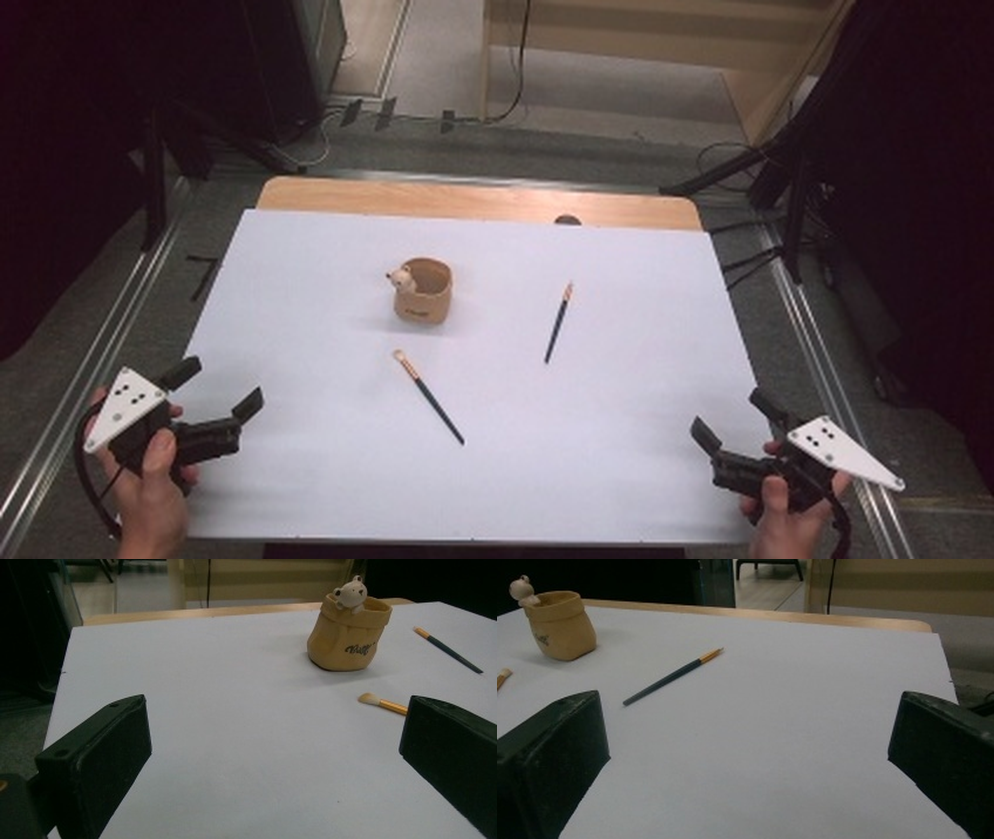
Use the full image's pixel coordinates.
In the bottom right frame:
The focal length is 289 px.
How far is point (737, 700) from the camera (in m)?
0.28
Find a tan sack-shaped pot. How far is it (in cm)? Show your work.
Location: (562, 624)
Opposite edges: (530, 627), (581, 602)
Size in the image = √((581 - 530)² + (627 - 602)²) = 57 px
True size ≈ 7.6 cm
Distance from the camera = focal length · true size / size in the image = 289 · 7.6 / 57 = 38.5 cm
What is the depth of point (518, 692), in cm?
34.0
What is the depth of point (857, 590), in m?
1.36
